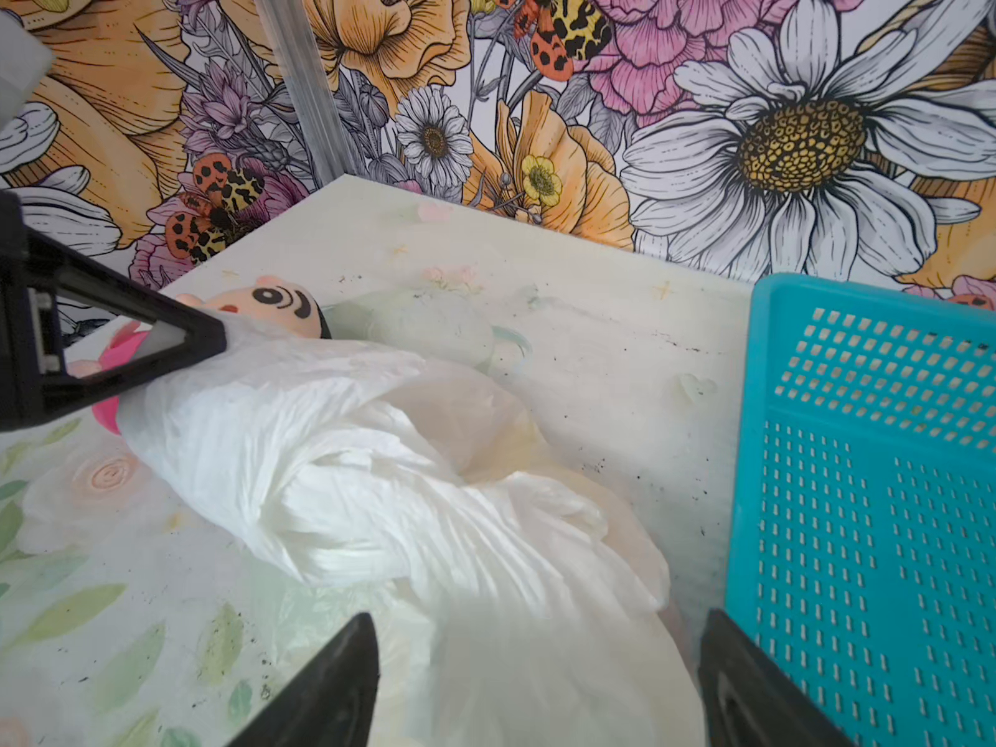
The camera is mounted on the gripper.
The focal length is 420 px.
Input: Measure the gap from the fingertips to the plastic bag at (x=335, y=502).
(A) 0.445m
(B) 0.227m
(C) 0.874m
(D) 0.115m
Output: (D)
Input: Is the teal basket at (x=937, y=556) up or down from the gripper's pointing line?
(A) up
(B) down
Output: (B)
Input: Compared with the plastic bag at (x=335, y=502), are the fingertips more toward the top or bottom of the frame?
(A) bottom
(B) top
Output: (A)
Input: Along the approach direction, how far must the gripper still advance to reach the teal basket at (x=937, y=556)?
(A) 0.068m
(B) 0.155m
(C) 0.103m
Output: (B)
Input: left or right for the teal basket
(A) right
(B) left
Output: (A)
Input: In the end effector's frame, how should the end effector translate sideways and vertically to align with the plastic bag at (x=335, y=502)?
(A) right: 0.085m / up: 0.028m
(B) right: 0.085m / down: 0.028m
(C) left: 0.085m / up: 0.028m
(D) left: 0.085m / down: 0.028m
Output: (D)
